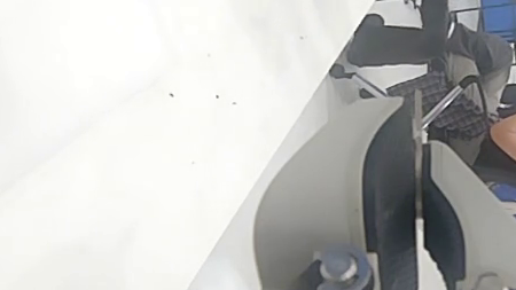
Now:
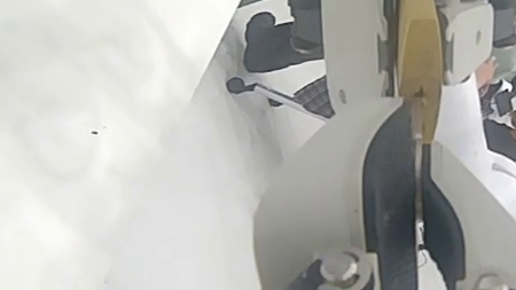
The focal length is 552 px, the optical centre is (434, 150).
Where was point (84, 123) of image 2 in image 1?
[294, 24]
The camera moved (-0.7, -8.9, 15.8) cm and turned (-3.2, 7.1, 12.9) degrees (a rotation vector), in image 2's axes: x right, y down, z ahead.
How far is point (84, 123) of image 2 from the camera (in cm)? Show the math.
Match in image 1: (294, 24)
Lens distortion: too large to triangulate
Estimated depth ≈ 32.6 cm
